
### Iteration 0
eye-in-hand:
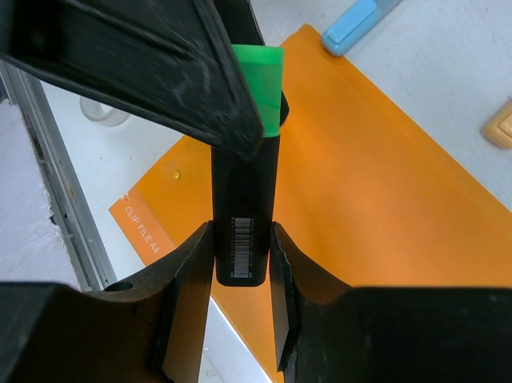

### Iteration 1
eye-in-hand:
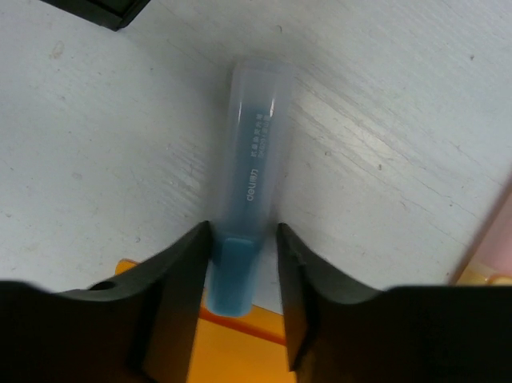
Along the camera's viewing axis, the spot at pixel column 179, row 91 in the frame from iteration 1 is 132 millimetres out.
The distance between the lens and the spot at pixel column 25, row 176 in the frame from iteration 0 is 356 millimetres.

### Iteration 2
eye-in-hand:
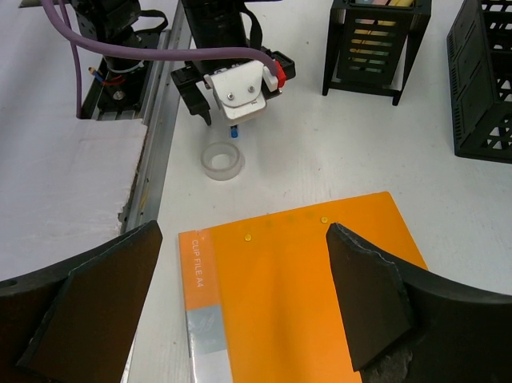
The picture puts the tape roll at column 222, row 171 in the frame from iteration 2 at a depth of 390 millimetres.
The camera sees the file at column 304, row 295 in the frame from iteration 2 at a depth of 309 millimetres.
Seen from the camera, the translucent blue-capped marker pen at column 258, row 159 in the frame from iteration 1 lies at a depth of 135 millimetres.
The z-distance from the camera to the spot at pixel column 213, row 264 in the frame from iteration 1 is 143 millimetres.
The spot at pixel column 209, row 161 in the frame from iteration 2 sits 415 millimetres from the camera.
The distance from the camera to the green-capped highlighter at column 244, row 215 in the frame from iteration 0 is 133 millimetres.
